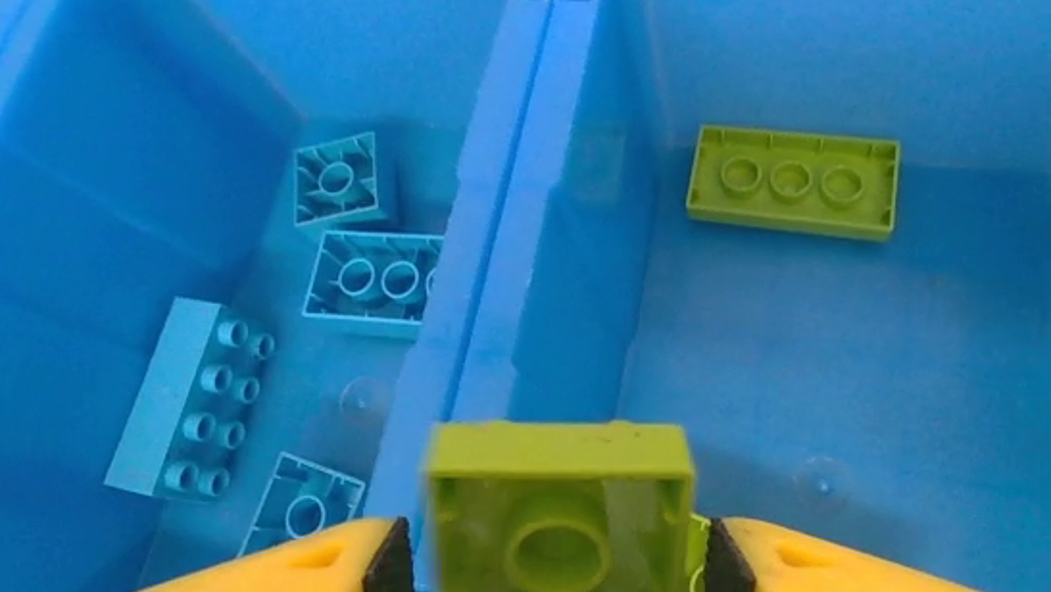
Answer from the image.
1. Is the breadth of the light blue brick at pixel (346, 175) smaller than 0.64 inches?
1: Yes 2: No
2: No
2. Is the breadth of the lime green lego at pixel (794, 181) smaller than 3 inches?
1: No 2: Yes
2: Yes
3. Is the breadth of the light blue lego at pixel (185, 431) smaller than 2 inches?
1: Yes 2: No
1: Yes
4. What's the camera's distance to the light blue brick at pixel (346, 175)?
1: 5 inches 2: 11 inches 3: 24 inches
2: 11 inches
